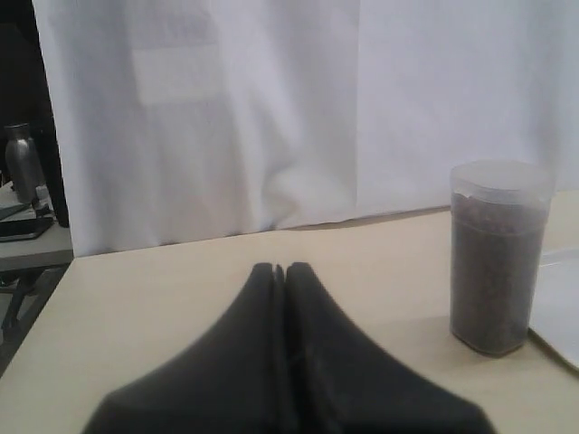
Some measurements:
Query: the depth at pixel (313, 237) (centimeters)? Leave out the unit.
Result: 71.4
Query: the depth at pixel (231, 196) (centimeters)? Leave out the unit.
Result: 70.9
Query: the depth at pixel (460, 183) (centimeters)? Leave out the unit.
Result: 41.0
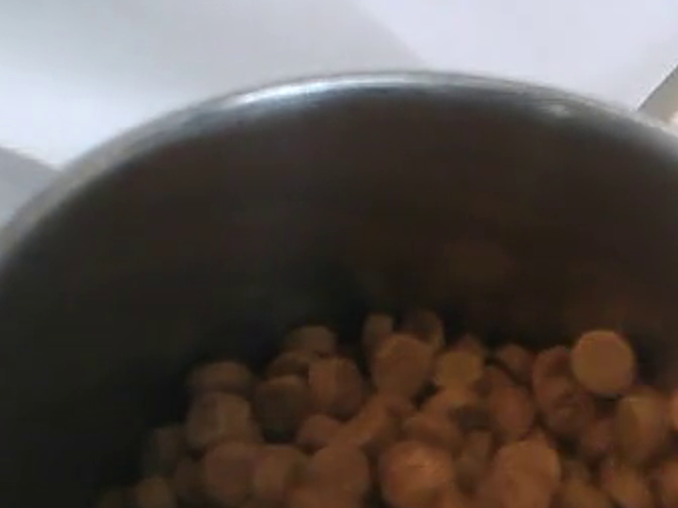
Query: the depth at pixel (356, 436) (centimeters)? Leave out the unit.
Result: 10.2
Query: the depth at pixel (533, 29) (centimeters)? Leave out the unit.
Result: 44.6
Query: the depth at pixel (132, 198) (centimeters)? Leave out the unit.
Result: 9.3
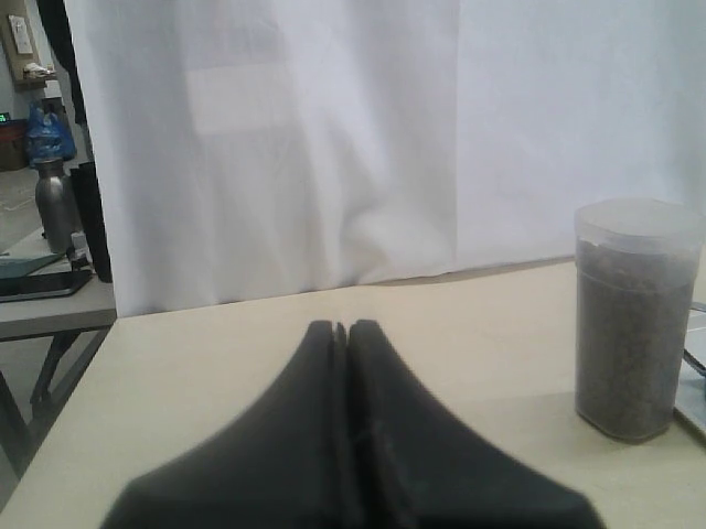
Query: the depth at pixel (185, 358) (centimeters)? Leave out the unit.
Result: 62.0
Query: the depth at pixel (444, 63) (centimeters)? Leave out the unit.
Result: 64.1
Query: the depth at pixel (299, 108) (centimeters)? Leave out the unit.
Result: 64.4
